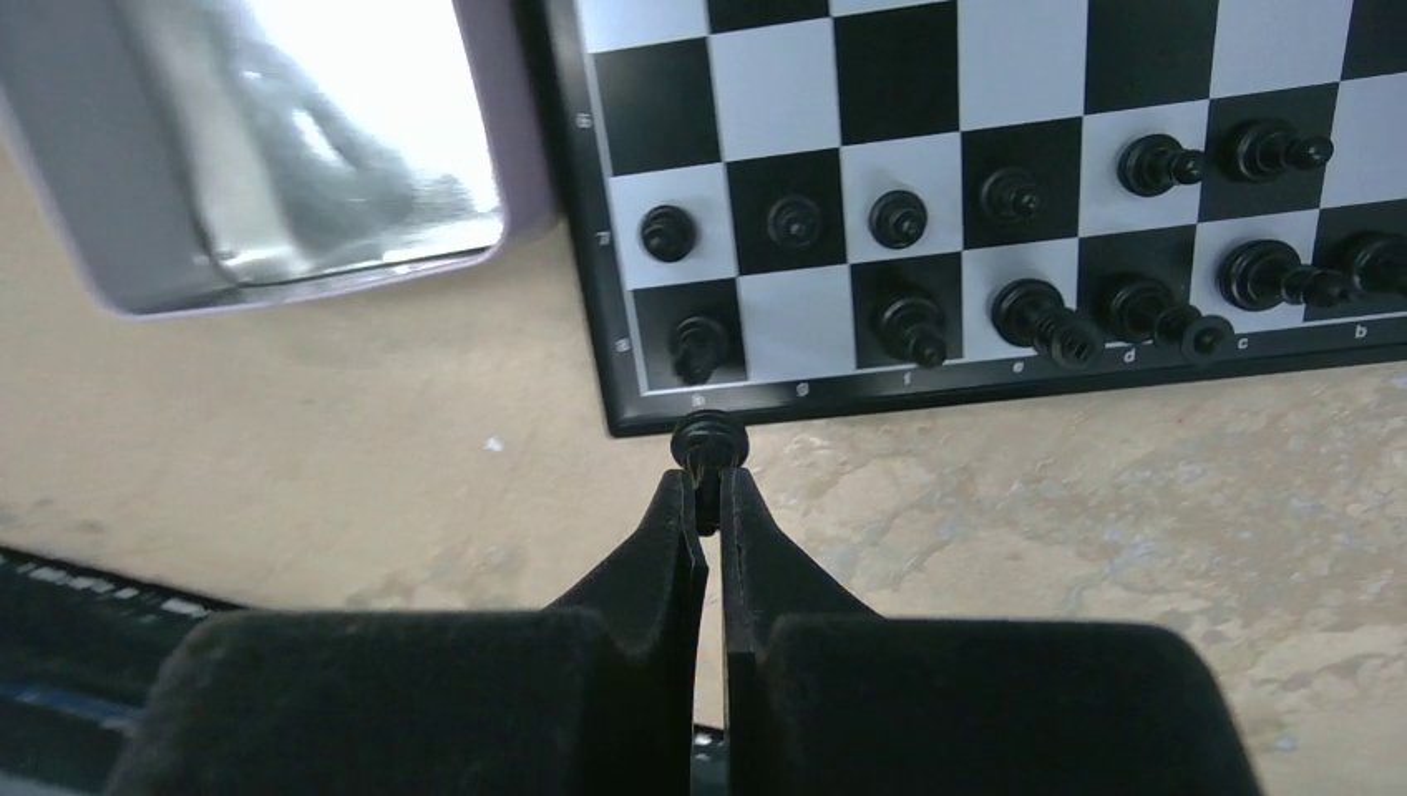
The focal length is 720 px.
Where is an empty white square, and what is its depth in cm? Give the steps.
Position in the image: (797, 340)
Edge pixels: (742, 331), (851, 318)
Size in the image = √((851 − 742)² + (331 − 318)²) = 110 px
Physical size ≈ 3.2 cm
Distance from the camera = focal length × physical size / size in the image = 720 × 3.2 / 110 = 20.9 cm
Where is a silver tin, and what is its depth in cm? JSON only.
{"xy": [299, 150], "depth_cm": 21.3}
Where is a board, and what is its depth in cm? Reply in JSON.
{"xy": [981, 395], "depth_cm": 21.5}
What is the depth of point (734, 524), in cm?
10.8
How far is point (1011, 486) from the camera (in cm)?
24.3
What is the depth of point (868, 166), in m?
0.194
